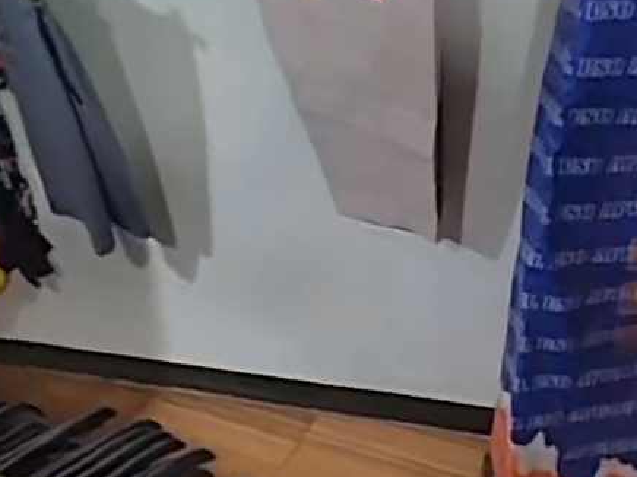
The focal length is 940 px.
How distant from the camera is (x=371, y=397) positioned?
6.329 ft

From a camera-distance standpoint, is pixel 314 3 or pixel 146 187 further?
pixel 146 187

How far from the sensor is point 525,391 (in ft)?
4.585

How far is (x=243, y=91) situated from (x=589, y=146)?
0.646m

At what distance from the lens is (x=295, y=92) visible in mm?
1553

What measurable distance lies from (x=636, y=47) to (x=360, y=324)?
874mm

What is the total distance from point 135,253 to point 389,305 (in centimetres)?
54.4

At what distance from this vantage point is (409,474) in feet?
6.064

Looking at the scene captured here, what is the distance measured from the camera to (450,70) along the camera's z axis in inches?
55.05

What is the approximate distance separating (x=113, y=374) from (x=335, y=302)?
0.623m

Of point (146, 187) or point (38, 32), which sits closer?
point (38, 32)

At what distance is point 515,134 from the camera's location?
56.42 inches

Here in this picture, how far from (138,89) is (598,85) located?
3.066 ft

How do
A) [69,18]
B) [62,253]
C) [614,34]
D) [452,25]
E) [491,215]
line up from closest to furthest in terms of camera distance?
[614,34]
[452,25]
[491,215]
[69,18]
[62,253]

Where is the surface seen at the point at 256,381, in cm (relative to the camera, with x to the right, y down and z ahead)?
(-12.9, 30.4, 202.4)

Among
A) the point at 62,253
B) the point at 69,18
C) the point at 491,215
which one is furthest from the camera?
the point at 62,253

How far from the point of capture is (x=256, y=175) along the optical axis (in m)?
1.720

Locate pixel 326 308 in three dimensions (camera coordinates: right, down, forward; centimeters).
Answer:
(1.8, 13.8, 185.4)

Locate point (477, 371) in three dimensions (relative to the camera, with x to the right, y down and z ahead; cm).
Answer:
(30.9, 25.9, 180.9)

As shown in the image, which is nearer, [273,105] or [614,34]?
[614,34]

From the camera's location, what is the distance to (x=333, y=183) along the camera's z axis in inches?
64.83

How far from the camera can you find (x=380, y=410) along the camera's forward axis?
1.919 meters

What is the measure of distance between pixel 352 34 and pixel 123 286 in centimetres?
87.4
